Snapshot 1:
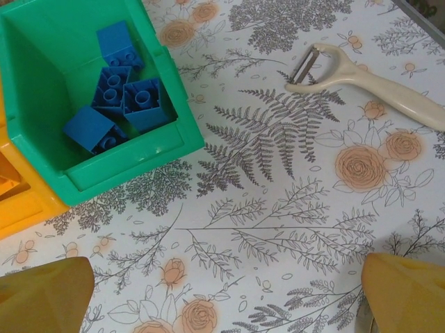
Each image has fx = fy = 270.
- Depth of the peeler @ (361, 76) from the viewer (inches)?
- 9.0 inches
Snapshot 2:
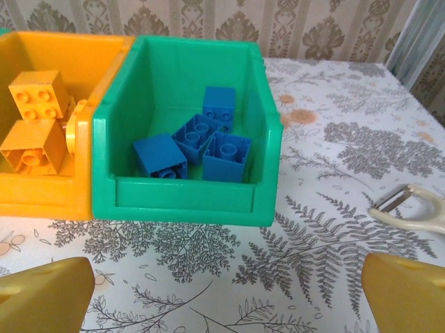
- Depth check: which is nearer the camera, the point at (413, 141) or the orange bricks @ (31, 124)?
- the orange bricks @ (31, 124)
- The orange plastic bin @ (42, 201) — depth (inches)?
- 6.9 inches
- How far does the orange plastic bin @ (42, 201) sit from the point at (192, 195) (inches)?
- 3.9 inches
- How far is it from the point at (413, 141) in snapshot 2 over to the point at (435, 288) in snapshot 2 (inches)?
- 11.6 inches
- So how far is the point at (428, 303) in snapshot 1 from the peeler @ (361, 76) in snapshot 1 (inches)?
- 8.2 inches
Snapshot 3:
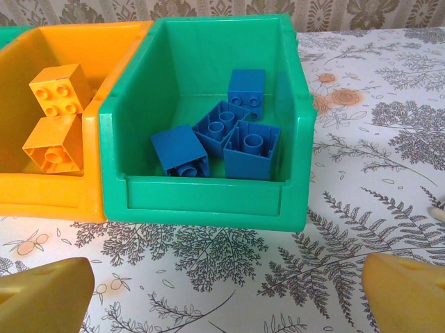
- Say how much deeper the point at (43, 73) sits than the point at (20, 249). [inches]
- 1.5 inches
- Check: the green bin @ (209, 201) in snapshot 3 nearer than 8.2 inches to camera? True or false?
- true
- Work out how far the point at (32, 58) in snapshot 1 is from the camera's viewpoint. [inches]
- 9.7 inches
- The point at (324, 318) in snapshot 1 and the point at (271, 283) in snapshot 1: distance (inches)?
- 1.7 inches
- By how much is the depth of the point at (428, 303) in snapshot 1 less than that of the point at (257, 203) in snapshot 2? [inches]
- 4.5 inches
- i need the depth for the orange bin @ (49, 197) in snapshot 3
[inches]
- 6.7 inches
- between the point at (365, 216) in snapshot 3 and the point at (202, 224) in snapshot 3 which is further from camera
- the point at (365, 216) in snapshot 3
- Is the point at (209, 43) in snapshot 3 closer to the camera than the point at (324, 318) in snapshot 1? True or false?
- false
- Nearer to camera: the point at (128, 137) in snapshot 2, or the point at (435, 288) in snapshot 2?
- the point at (435, 288) in snapshot 2
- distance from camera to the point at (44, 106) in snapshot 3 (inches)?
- 8.9 inches
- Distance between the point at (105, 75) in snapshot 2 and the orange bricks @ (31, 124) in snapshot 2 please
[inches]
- 3.2 inches
